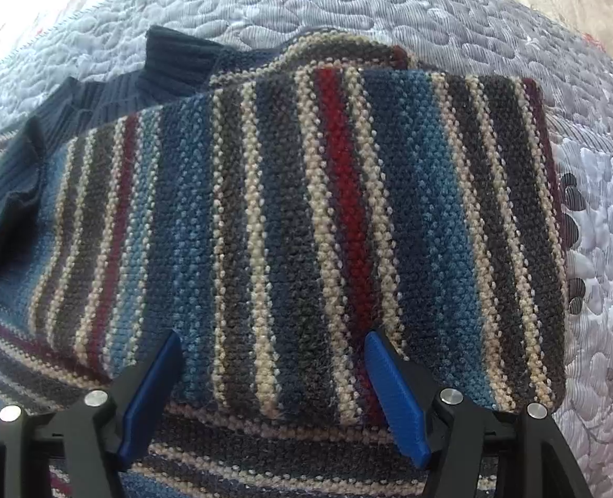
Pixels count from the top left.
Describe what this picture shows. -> A gripper with blue-padded fingers is over a partly folded knit sweater with blue, cream, dark and red stripes, lying on a pale quilted cover.
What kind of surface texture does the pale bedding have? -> Quilted, with raised stitching
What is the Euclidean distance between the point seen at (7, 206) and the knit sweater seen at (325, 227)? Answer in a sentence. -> A string stretched from the point seen at (7, 206) to the knit sweater seen at (325, 227) would measure 19.1 cm.
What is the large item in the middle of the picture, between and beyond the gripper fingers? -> It is a partly folded striped knit sweater.
